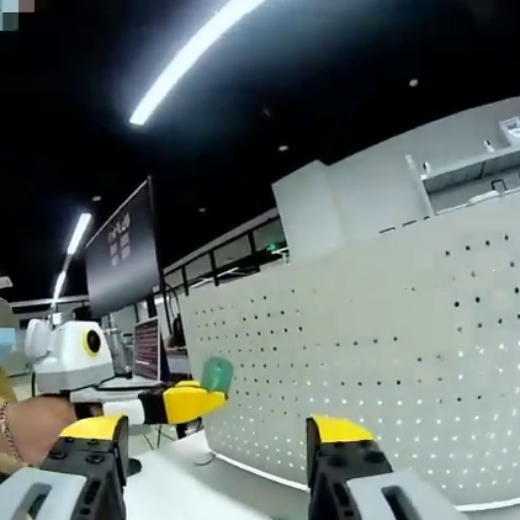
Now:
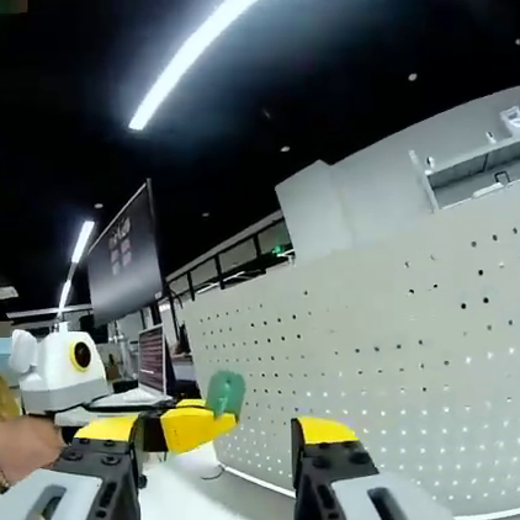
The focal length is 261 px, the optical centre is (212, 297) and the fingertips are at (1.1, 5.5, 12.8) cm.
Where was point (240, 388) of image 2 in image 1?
[229, 371]
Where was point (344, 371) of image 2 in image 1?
[333, 363]
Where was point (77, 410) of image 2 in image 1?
[88, 390]
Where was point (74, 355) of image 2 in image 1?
[86, 341]
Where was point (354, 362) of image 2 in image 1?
[346, 355]
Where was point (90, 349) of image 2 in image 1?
[100, 336]
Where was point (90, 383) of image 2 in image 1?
[99, 367]
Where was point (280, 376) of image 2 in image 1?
[269, 367]
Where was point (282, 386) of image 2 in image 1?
[271, 376]
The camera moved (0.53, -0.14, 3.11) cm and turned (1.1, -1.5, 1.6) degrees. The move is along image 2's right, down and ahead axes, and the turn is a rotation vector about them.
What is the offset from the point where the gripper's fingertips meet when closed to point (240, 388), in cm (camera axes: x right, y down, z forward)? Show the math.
In image 1: (229, 371)
Lens distortion: too large to triangulate
Depth ≈ 17.3 cm
Right of the camera ≈ 1.9 cm
Down from the camera ≈ 6.3 cm
Offset = (right, down, depth) − fingertips = (1.9, 6.3, 17.3) − (1.1, 5.5, 12.8) = (0.8, 0.8, 4.5) cm
Between the fingers? no
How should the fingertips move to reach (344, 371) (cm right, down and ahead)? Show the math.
In image 1: (333, 363)
Lens distortion: too large to triangulate
Depth ≈ 26.8 cm
Right of the camera ≈ 15.4 cm
Down from the camera ≈ 8.7 cm
Offset = (right, down, depth) − fingertips = (15.4, 8.7, 26.8) − (1.1, 5.5, 12.8) = (14.3, 3.2, 14.0) cm
Between the fingers? no
